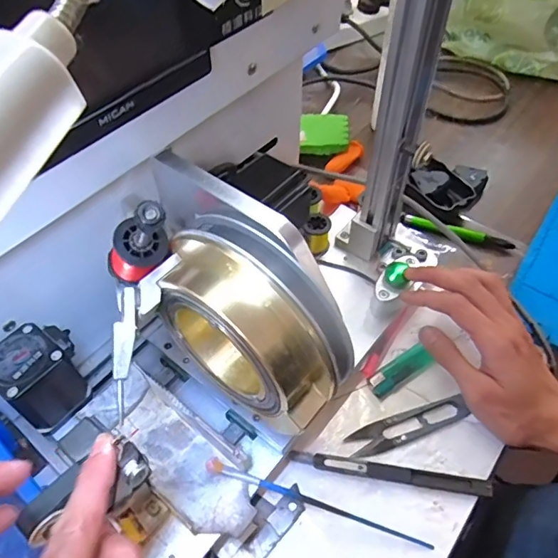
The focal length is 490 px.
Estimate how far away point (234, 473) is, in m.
0.339
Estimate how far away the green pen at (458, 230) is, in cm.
50.8
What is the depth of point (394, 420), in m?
0.385
